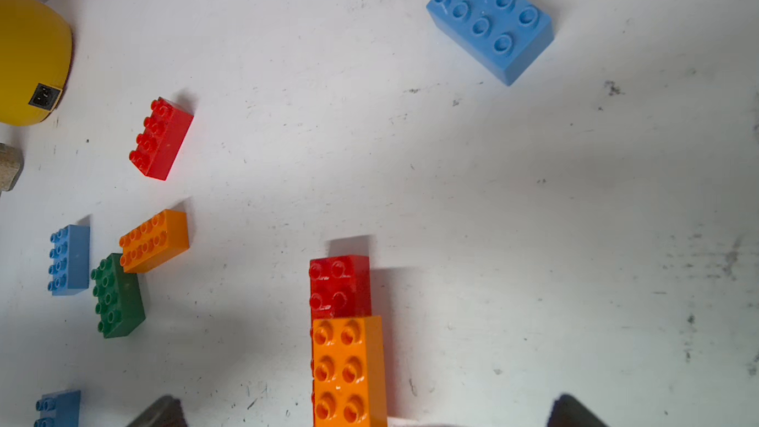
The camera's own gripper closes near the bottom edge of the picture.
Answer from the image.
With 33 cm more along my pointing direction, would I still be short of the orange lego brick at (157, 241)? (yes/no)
No
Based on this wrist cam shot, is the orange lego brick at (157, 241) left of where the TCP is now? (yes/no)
Yes
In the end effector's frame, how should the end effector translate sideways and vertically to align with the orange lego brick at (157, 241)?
Left 17.3 cm; down 7.3 cm
